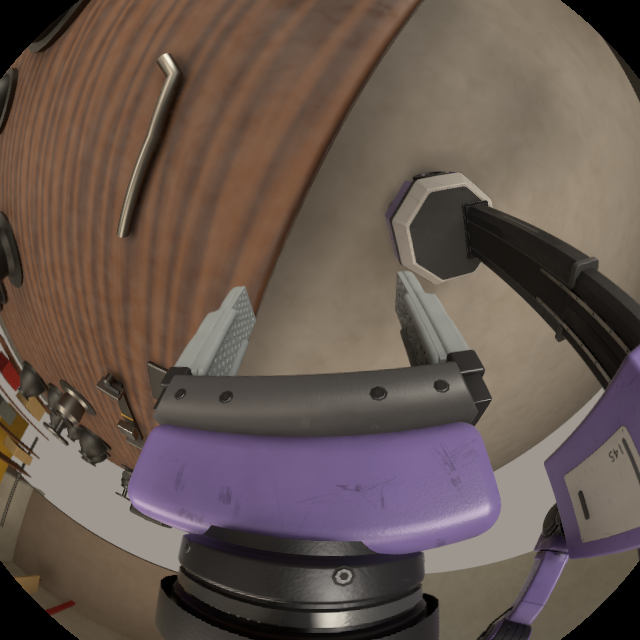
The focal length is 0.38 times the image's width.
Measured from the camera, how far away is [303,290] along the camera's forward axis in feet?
4.331

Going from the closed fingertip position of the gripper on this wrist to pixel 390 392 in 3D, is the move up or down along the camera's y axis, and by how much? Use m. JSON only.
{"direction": "down", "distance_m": 0.034}

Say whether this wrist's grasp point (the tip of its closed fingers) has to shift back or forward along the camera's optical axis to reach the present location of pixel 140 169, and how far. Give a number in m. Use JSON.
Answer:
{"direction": "forward", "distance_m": 0.072}

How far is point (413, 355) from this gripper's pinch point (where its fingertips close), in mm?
69

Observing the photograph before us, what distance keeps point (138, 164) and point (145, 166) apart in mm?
12

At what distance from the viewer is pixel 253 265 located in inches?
13.20

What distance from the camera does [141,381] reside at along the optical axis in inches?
21.12

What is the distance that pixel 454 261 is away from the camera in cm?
91.4

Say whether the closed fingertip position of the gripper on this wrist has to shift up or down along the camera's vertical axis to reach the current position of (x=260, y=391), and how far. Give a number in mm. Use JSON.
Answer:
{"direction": "down", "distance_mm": 35}

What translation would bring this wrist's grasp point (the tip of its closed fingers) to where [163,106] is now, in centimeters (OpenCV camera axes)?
(-20.4, -26.2, 2.3)

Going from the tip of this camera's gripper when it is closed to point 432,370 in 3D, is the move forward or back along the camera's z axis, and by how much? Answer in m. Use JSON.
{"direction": "back", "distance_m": 0.090}

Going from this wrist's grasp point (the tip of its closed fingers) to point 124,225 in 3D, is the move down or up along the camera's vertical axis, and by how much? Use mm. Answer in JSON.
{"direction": "up", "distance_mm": 134}

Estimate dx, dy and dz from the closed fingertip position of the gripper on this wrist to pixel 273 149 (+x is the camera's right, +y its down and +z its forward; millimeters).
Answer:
(-58, -194, 88)

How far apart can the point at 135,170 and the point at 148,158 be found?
26mm

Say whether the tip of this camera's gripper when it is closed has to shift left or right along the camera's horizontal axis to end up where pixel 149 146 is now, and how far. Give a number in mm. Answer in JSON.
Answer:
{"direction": "left", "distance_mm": 231}

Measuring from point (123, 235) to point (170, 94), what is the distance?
0.229m

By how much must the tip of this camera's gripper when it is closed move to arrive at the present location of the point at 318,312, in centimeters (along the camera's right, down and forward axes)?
(-1.0, -2.9, 124.8)

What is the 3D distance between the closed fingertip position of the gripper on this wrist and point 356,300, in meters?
1.211

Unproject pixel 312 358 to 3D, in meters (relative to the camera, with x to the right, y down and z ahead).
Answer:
(-0.051, 0.261, 1.619)

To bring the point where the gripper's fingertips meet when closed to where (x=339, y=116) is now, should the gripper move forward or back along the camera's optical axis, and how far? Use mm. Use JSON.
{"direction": "forward", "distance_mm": 62}
